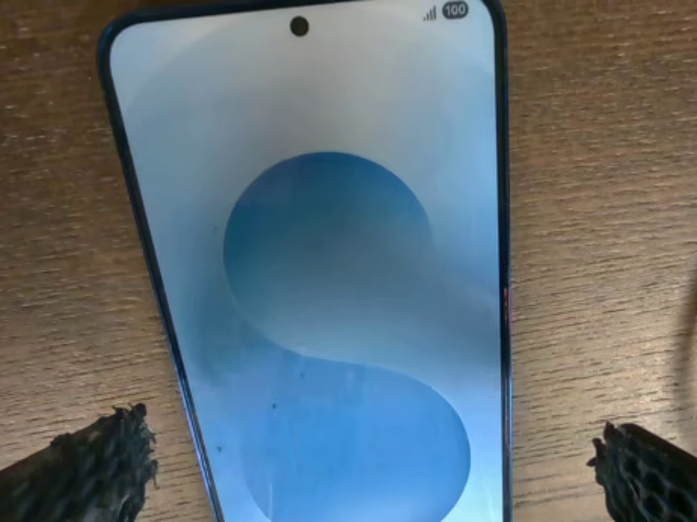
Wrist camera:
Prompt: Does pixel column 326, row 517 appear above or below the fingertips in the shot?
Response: Below.

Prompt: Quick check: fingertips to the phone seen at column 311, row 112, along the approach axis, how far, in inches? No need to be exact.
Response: 1 inch.

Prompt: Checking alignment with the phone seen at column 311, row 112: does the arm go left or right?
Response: Left.

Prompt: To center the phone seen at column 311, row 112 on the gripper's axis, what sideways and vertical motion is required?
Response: Left: 1.3 cm; up: 5.8 cm.

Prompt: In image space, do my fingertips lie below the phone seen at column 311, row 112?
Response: Yes.

